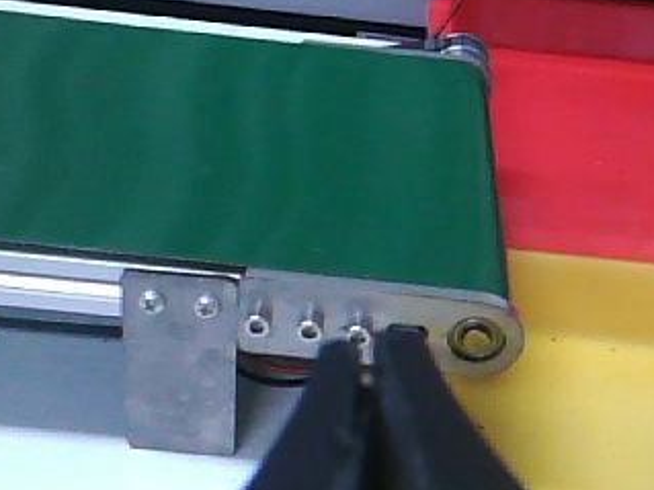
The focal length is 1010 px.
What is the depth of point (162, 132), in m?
0.347
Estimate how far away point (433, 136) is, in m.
0.359
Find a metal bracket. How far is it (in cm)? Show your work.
Location: (179, 316)
Edges: (126, 361), (234, 361)
Size in the image = 234 − 126 = 108 px
Actual size ≈ 3.2 cm
Distance from the camera = focal length × actual size ÷ size in the image = 1010 × 3.2 ÷ 108 = 29.9 cm
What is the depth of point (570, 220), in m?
0.443
